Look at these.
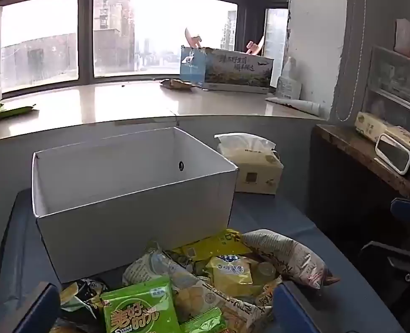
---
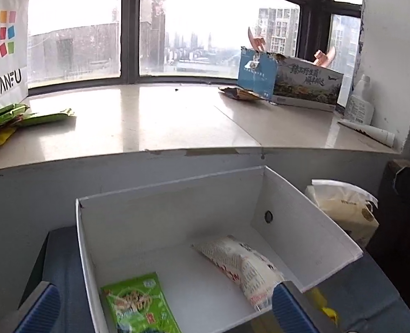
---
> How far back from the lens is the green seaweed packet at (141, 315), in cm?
about 25.9 cm
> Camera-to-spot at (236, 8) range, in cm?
about 85.4 cm
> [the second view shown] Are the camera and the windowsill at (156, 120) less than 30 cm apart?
no
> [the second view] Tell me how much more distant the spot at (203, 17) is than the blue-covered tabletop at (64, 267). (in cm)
about 51.9 cm
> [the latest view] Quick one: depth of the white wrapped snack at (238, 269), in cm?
about 30.6 cm
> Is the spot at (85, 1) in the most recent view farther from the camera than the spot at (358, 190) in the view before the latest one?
no
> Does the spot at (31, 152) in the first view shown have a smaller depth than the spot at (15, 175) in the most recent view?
no
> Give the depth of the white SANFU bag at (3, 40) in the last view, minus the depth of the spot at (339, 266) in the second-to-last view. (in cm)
8.9 cm
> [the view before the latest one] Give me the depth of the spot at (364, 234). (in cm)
about 124.1 cm
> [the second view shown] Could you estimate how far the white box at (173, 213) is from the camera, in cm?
about 35.2 cm
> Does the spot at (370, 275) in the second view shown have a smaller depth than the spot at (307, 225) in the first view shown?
yes
